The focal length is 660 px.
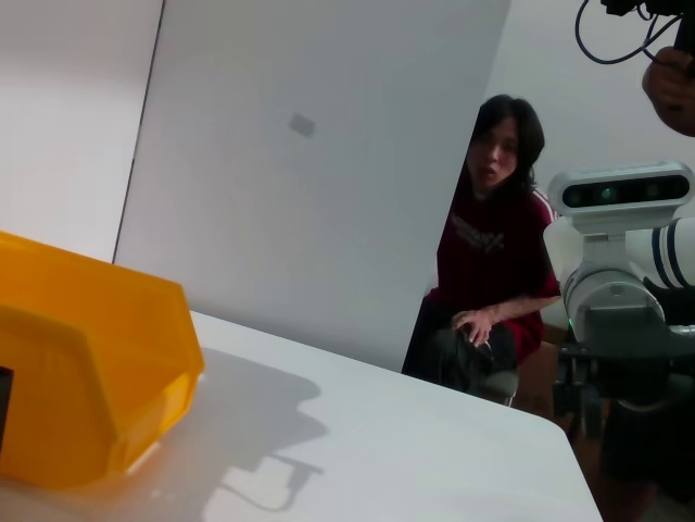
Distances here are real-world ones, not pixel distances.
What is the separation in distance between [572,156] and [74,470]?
7.849 ft

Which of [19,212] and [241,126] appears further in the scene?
[241,126]

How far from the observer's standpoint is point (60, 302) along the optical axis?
52.6cm

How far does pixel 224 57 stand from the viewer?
31.28 inches

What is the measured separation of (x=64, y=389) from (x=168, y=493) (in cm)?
11.2

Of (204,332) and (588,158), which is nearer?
(204,332)

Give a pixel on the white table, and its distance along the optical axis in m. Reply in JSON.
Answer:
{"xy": [380, 435], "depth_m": 0.625}

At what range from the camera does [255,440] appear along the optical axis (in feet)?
1.827

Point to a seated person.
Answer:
[494, 272]

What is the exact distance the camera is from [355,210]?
2.649 ft

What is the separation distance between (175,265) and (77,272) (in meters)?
0.332

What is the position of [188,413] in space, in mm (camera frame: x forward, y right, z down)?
(574, -131, 129)

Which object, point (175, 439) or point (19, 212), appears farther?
point (19, 212)

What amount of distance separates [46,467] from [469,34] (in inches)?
23.94

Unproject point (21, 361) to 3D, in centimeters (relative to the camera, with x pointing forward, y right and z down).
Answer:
(40.0, -19.1, 5.8)

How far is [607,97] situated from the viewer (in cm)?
243.1

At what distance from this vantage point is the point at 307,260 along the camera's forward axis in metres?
0.828

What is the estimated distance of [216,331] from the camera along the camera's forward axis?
30.76 inches

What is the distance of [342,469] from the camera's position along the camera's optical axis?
547 millimetres

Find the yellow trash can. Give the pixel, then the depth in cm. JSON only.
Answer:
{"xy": [76, 381], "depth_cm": 39.4}
